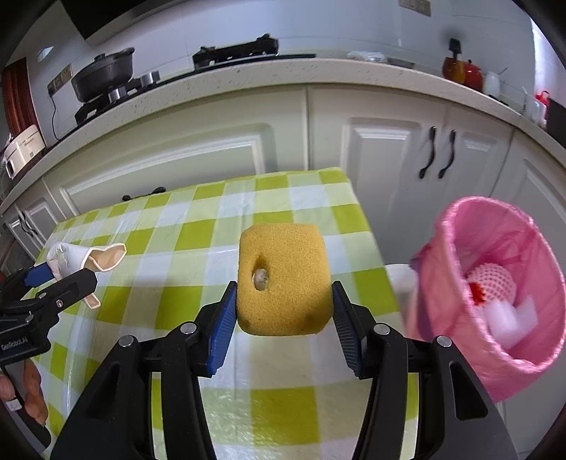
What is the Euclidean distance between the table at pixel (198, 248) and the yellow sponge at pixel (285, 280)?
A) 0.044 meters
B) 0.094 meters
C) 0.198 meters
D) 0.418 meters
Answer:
C
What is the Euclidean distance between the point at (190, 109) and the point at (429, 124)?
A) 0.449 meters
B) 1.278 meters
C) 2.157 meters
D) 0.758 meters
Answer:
A
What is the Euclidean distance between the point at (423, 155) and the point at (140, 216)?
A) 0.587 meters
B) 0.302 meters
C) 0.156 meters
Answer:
A
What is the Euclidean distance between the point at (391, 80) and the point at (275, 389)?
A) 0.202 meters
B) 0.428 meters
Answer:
B
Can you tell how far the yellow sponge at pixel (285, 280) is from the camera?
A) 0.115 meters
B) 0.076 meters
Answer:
A
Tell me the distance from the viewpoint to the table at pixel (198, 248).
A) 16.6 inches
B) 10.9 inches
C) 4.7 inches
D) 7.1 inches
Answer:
B
